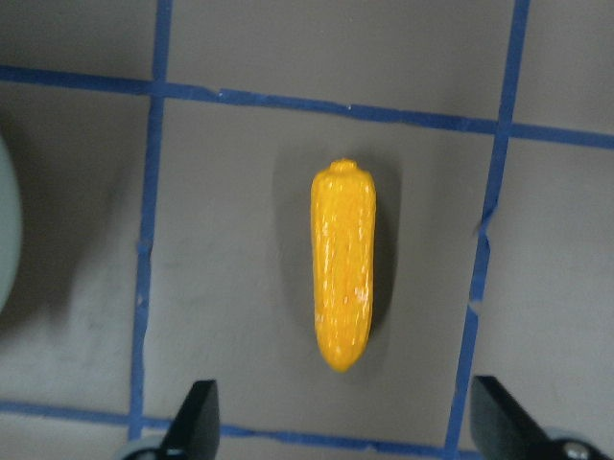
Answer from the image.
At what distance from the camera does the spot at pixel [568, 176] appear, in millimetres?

roughly 316 mm

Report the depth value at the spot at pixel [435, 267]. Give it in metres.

roughly 0.323 m

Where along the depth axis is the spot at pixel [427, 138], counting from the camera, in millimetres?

roughly 311 mm

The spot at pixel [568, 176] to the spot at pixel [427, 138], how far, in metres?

roughly 0.105 m

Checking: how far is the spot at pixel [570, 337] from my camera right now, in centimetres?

roughly 33.1 cm

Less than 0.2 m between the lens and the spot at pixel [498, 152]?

no

